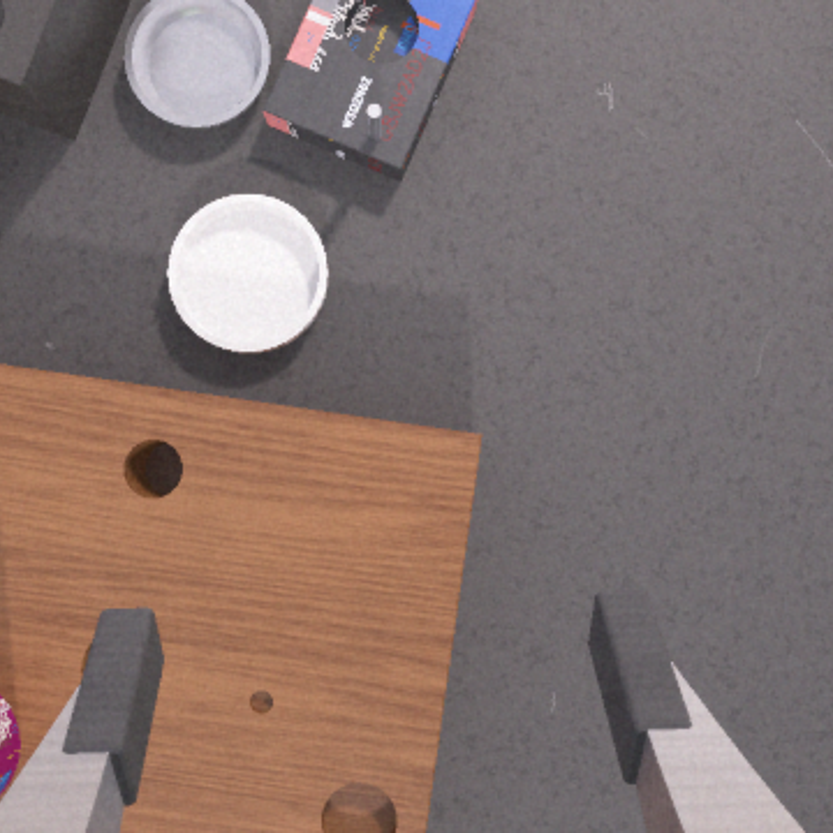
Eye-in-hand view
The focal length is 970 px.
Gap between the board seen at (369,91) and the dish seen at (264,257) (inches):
1.0 in
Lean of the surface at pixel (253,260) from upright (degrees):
90°
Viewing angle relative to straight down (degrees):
3°
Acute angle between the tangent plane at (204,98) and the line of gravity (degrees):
90°
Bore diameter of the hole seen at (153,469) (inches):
0.7 in
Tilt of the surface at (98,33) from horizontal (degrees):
90°
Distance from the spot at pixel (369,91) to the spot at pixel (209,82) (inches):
2.3 in
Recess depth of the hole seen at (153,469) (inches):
1.0 in
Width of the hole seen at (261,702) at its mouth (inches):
0.3 in
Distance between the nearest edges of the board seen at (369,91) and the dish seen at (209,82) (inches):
0.2 in
